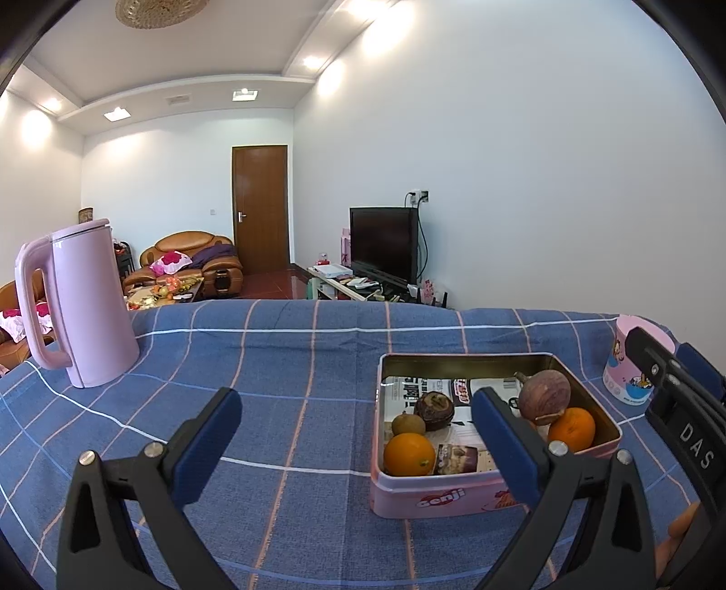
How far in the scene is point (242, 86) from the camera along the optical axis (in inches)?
100.38

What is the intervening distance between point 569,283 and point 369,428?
106.3cm

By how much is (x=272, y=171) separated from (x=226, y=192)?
788mm

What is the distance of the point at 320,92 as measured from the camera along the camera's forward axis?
2.635m

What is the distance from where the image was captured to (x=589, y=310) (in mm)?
783

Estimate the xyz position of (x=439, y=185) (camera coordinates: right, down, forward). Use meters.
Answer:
(0.486, -0.714, 1.427)

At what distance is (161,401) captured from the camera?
0.799ft

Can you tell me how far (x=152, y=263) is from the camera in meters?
2.715

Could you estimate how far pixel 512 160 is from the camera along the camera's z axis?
0.972 metres

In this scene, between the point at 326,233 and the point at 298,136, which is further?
the point at 298,136

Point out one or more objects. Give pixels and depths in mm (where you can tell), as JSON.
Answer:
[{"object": "blue checked cloth", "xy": [281, 363], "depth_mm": 315}, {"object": "tin", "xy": [494, 492], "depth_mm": 133}, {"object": "dark wrinkled fruit", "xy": [434, 410], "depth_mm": 226}, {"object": "pink kettle", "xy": [86, 304]}]

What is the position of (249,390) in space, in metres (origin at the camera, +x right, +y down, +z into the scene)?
(-0.117, 0.088, 0.284)

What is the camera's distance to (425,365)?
0.276m

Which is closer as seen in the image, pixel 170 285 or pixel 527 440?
pixel 527 440

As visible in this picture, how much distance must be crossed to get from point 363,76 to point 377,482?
2765 millimetres

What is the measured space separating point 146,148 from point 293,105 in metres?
2.414

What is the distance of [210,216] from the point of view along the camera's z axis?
11.760 feet
